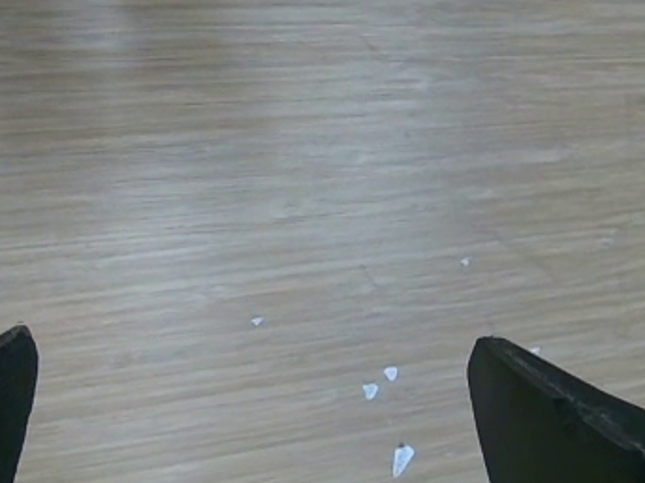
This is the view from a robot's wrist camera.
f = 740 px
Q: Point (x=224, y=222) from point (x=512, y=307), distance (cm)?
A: 13 cm.
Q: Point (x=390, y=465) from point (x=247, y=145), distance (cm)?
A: 15 cm.
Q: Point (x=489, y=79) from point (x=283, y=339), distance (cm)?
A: 11 cm.
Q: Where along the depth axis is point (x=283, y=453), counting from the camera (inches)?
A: 11 in.
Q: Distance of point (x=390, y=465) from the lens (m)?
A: 0.31 m.
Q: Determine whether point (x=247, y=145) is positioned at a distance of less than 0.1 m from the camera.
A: No.
